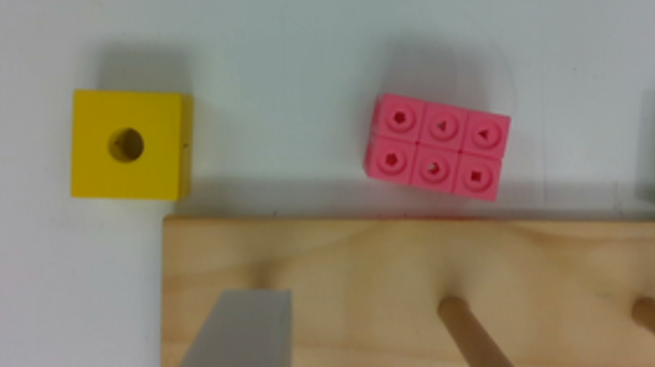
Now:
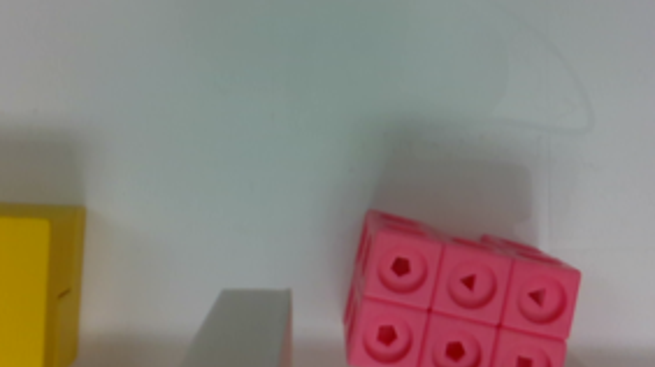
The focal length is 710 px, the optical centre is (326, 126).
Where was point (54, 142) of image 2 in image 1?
[172, 53]
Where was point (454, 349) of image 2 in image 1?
[432, 167]
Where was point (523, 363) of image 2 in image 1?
[476, 174]
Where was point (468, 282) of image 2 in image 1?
[441, 125]
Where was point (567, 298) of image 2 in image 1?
[502, 133]
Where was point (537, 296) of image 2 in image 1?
[484, 133]
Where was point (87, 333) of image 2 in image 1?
[196, 176]
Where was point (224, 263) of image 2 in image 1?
[284, 130]
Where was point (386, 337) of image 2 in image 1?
[391, 161]
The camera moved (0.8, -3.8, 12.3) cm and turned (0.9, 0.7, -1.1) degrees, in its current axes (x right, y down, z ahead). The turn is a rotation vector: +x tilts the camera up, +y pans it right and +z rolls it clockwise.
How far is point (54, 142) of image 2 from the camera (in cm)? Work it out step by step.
Same point in image 1: (172, 53)
Lens distortion: small
Corrected for the turn = (172, 53) rotated by (-0.9, -0.7, 1.1) degrees = (164, 61)
Disparity in x = 164 - 54 = 110 px
Pixels from centre = 164 - 326 = -162 px
Depth = (focal length * move right - pixels from centre * move ahead) / disparity = (710 * 0.8 - (-162) * 12.3) / 110 = (568 - (-1992.6)) / 110 = 2560.6 / 110 = 23.3 cm
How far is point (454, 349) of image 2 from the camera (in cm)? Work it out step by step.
Same point in image 1: (432, 167)
Lens distortion: small
Corrected for the turn = (432, 167) rotated by (-0.9, -0.7, 1.1) degrees = (422, 180)
Disparity in y = 180 - 349 = -169 px
Pixels from centre = 180 - 126 = 54 px
Depth = (focal length * move down - pixels from centre * move ahead) / disparity = (710 * (-3.8) - 54 * 12.3) / (-169) = (-2698 - 664.2) / (-169) = -3362.2 / (-169) = 19.9 cm
